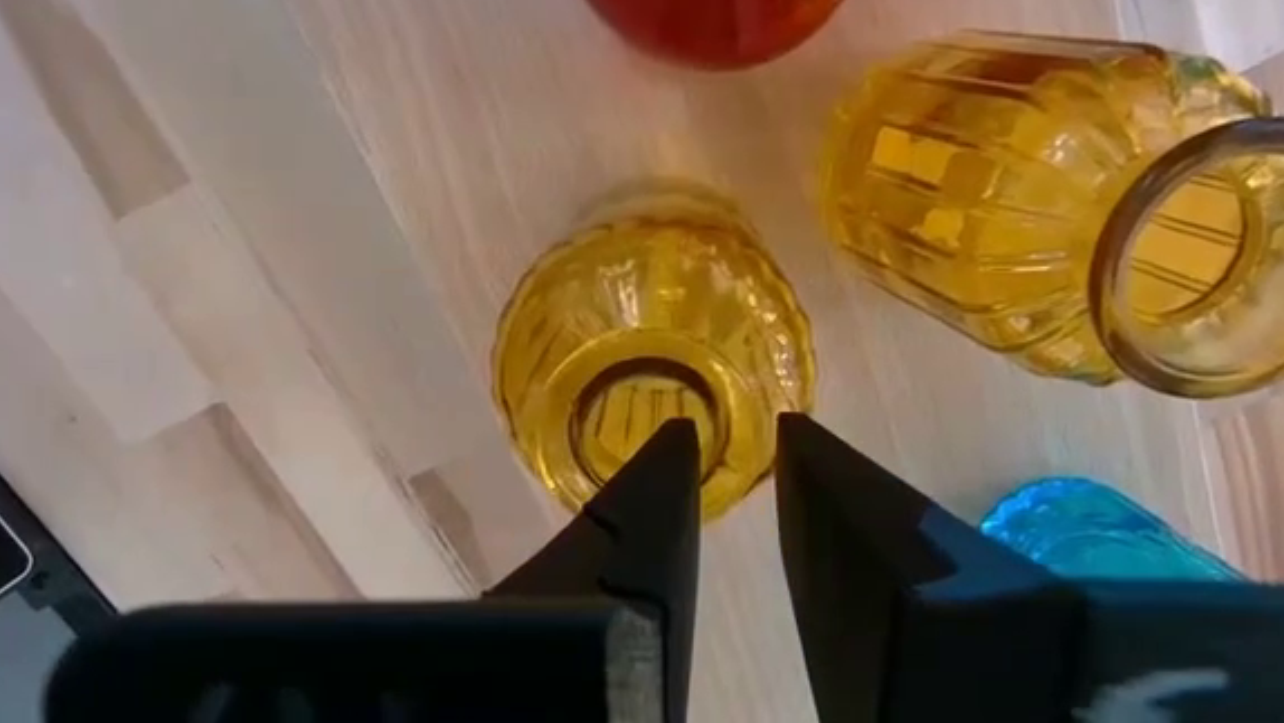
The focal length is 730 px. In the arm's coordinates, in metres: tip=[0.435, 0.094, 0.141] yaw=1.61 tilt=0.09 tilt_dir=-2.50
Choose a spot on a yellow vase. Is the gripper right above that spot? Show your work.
Yellow vase: pixel (649, 357)
Spot straight below the gripper: (734, 413)
Offset right in the picture ≈ -0.015 m
Offset up in the picture ≈ 0.010 m
Picture right, in the arm's axes = (cos(yaw), sin(yaw)) = (cos(1.61), sin(1.61)) = (-0.039, 0.999)
Picture up, in the arm's axes = (-sin(yaw), cos(yaw)) = (-0.999, -0.039)
Move = offset right * picture right + offset up * picture up = -0.015 * (-0.039, 0.999) + 0.010 * (-0.999, -0.039) = (-0.009, -0.015) m
New position = tip + move = (0.435, 0.094) + (-0.009, -0.015) = (0.426, 0.079) m
Distance to move = sqrt((-0.009)^2 + (-0.015)^2) = 0.017 m
Lined up (within 0.02 m)? 0.017 < 0.02, so yes
